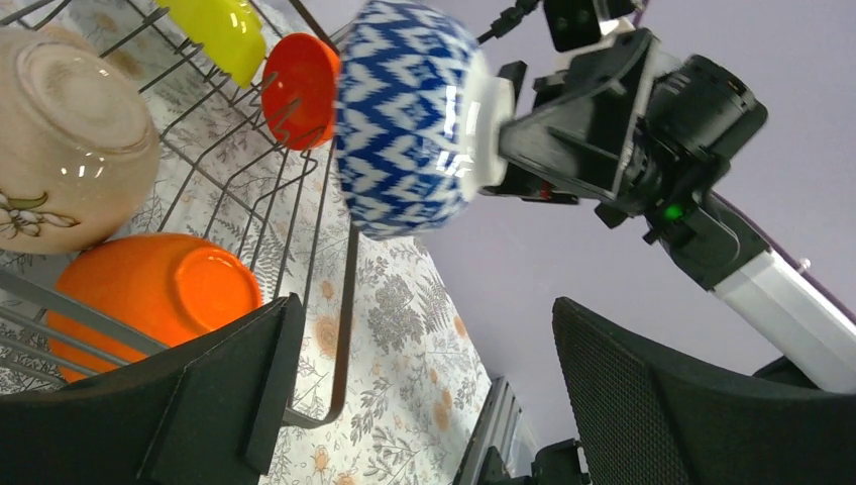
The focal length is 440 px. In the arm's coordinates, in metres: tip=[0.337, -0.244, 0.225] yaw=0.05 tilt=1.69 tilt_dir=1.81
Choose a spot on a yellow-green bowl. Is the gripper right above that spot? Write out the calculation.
Yellow-green bowl: at (217, 30)
Going straight down, the gripper lands at: (76, 466)
Gap right in the image ≈ -0.120 m (measured parallel to the ground, though from here the point appears right of the landing spot)
Gap up in the image ≈ 0.259 m
Image right, in the arm's axes = (cos(yaw), sin(yaw)) = (cos(0.05), sin(0.05)) = (0.999, 0.050)
Image up, in the arm's axes = (-sin(yaw), cos(yaw)) = (-0.050, 0.999)
Move = gap right × image right + gap up × image up = -0.120 × (0.999, 0.050) + 0.259 × (-0.050, 0.999) = (-0.133, 0.253) m
New position = tip + move = (0.337, -0.244) + (-0.133, 0.253) = (0.204, 0.009) m
Length of the move = √((-0.133)² + 0.253²) = 0.286 m
Lined up (within 0.02 m)? 0.286 ≥ 0.02, so no
